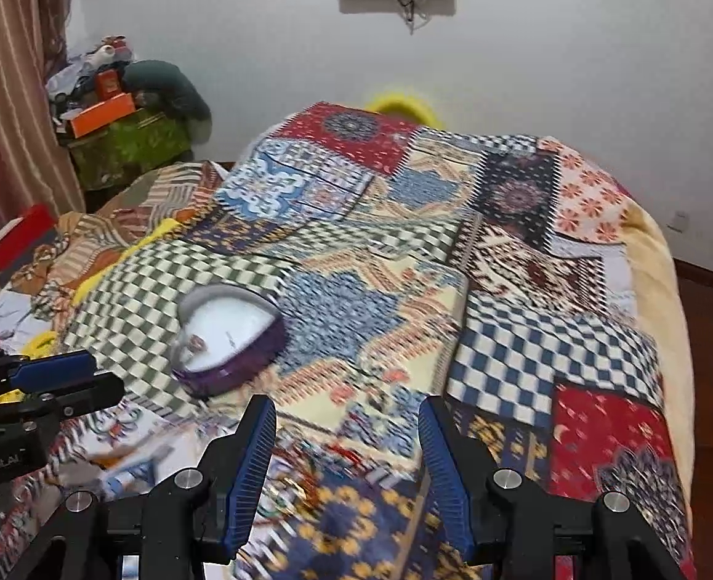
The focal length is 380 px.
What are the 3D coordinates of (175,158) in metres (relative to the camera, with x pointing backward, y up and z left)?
(-1.621, 0.649, 0.869)

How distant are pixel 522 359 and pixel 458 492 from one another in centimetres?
23.6

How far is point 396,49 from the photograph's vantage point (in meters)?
1.183

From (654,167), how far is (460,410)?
1481 mm

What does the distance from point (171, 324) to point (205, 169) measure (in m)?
0.825

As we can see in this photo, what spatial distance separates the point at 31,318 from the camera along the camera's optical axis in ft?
1.972

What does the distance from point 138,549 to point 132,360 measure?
29.6cm

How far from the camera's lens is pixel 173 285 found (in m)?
0.368

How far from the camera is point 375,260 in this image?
0.397 metres

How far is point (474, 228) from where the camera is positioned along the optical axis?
460 millimetres

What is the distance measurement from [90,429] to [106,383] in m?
0.131

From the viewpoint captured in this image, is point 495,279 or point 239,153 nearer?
point 495,279

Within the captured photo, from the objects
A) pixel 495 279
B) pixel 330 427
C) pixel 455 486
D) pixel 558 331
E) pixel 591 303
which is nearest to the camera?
pixel 455 486

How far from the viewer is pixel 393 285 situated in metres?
0.365

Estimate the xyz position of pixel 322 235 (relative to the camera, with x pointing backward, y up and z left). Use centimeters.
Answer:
(-48.9, 7.1, 4.4)

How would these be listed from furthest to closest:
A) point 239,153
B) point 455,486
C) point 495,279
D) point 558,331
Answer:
point 239,153 → point 495,279 → point 558,331 → point 455,486

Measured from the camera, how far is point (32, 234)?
0.905m

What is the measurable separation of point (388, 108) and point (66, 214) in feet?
3.872

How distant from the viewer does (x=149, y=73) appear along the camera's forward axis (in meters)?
1.238

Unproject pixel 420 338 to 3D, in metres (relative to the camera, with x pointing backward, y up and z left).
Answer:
(-0.279, -0.036, -0.048)

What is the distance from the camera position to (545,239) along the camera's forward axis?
53.9 centimetres

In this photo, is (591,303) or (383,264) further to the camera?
(591,303)

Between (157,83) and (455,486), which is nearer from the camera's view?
(455,486)
